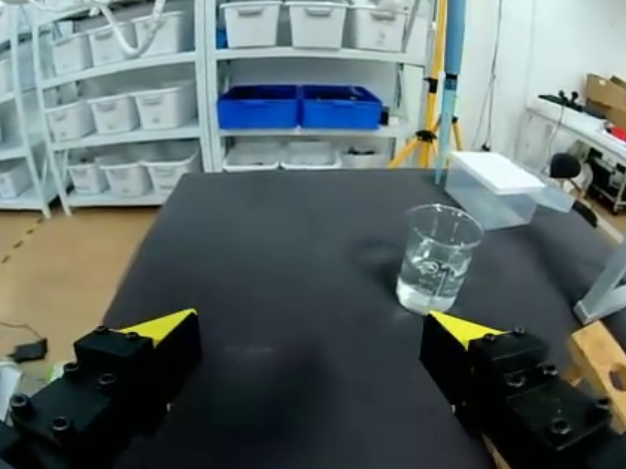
estimated depth of the surface at [501, 9]: 163 cm
real distance the surface at [96, 79] to the surface at [571, 130]: 334 cm
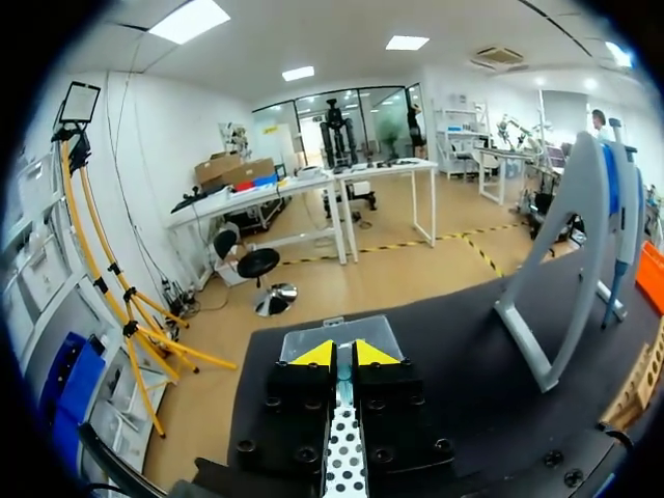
estimated depth of the surface at [341, 167]: 171 cm
real distance the surface at [240, 423] to the surface at [448, 206]: 298 cm
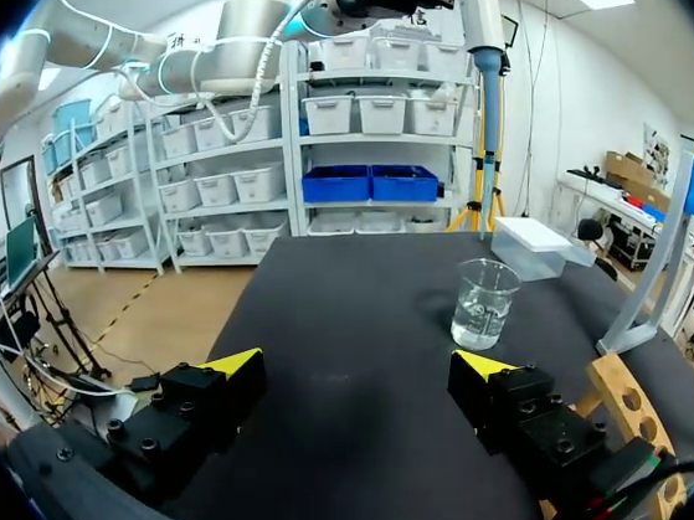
estimated depth of the surface at [508, 108]: 169 cm
real distance the surface at [556, 104] to the surface at [327, 349]: 293 cm
